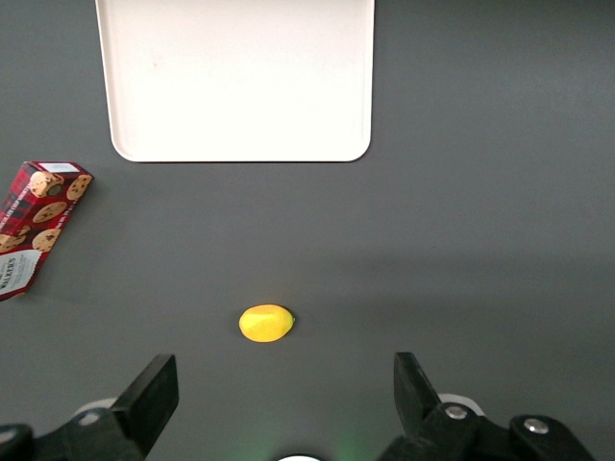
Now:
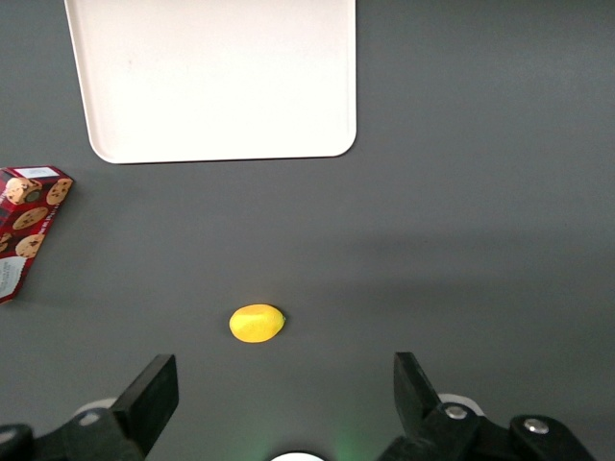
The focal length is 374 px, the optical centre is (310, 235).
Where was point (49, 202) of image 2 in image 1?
[68, 197]
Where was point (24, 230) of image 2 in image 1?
[42, 223]
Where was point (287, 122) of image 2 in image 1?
[304, 127]
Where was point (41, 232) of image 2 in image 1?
[58, 227]
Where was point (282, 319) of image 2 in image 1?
[292, 320]
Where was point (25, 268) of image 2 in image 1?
[40, 262]
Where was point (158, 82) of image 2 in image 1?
[180, 84]
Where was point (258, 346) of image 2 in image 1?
[267, 345]
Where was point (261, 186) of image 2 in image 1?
[276, 188]
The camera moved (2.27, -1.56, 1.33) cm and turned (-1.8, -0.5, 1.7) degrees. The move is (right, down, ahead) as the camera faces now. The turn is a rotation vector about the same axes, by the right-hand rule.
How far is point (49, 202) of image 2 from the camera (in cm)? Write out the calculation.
In image 1: (68, 197)
Lens distortion: small
Without the rotation = (68, 197) rotated by (1.8, 0.5, -1.7) degrees = (71, 192)
Shift in x = 71 - 49 = 22 px
Pixels from centre = 71 - 310 = -239 px
Depth = (focal length * move right - pixels from centre * move ahead) / shift = (374 * 2.27 - (-239) * 1.33) / 22 = (848.98 - (-317.87)) / 22 = 1166.85 / 22 = 53.0 cm
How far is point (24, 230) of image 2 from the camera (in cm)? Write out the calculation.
In image 1: (42, 223)
Lens distortion: small
Without the rotation = (42, 223) rotated by (1.8, 0.5, -1.7) degrees = (46, 219)
Shift in x = 46 - 24 = 22 px
Pixels from centre = 46 - 310 = -264 px
Depth = (focal length * move right - pixels from centre * move ahead) / shift = (374 * 2.27 - (-264) * 1.33) / 22 = (848.98 - (-351.12)) / 22 = 1200.1 / 22 = 54.5 cm
